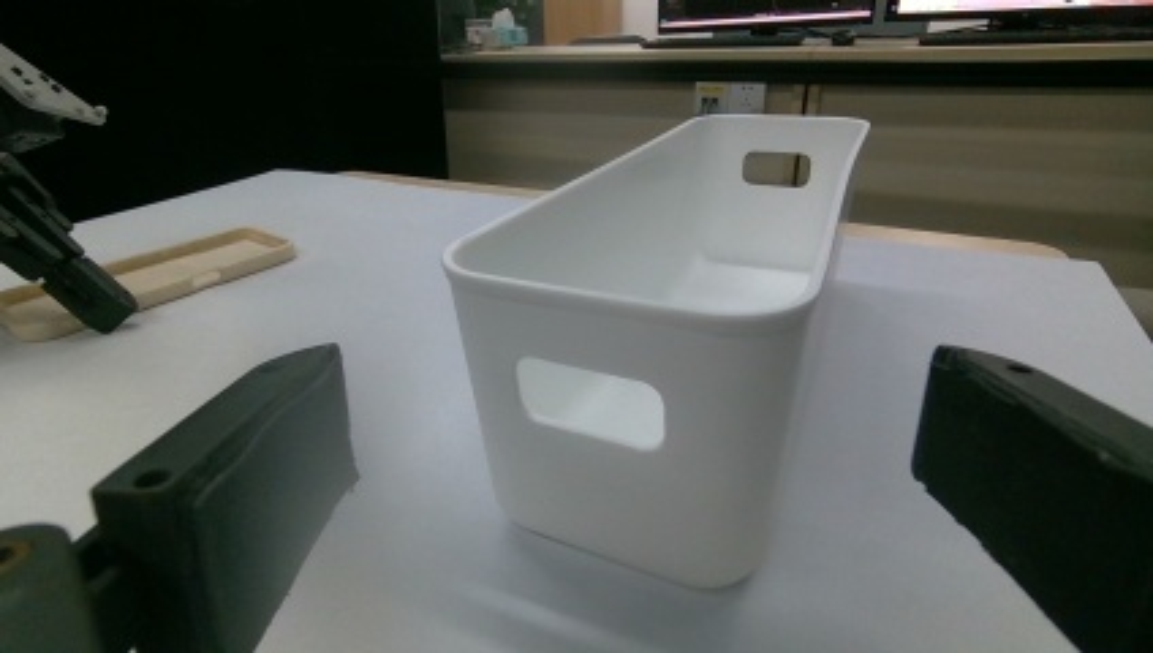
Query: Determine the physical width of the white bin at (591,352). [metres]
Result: 0.087 metres.
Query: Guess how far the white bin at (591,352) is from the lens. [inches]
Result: 5.6 inches.
